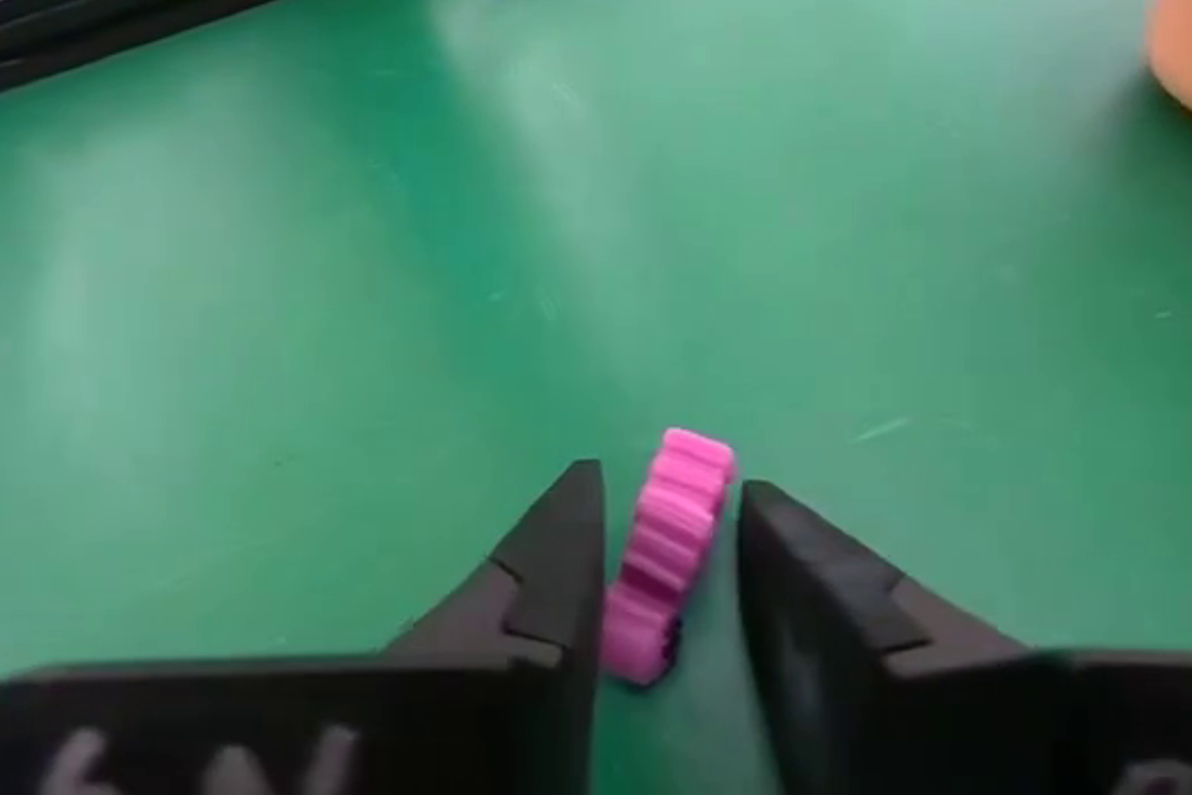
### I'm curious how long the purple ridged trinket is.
3.3 cm

